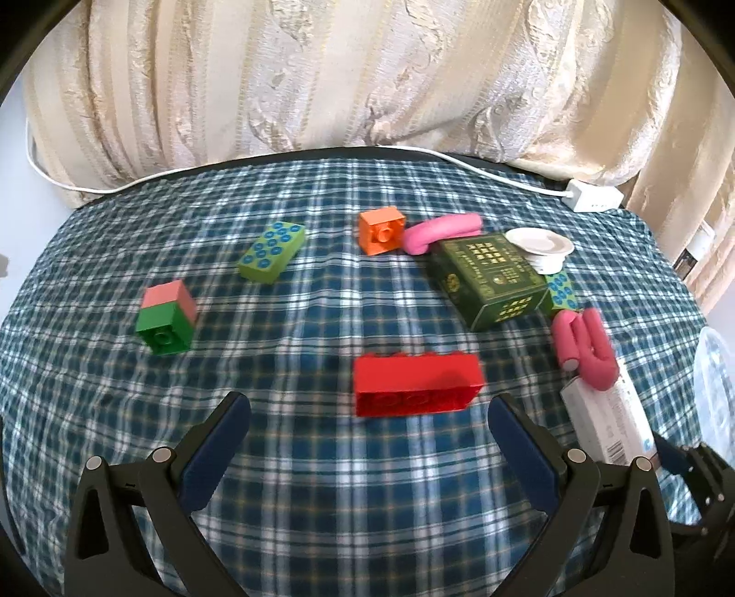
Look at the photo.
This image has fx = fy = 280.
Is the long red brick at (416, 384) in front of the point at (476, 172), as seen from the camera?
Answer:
yes
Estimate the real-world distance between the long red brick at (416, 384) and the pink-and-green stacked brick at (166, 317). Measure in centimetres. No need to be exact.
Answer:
15 centimetres
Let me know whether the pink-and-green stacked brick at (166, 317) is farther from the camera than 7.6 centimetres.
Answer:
yes
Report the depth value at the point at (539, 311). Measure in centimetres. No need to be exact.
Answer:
20 centimetres
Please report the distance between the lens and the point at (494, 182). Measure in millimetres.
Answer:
342 millimetres
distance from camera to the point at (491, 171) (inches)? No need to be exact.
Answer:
14 inches
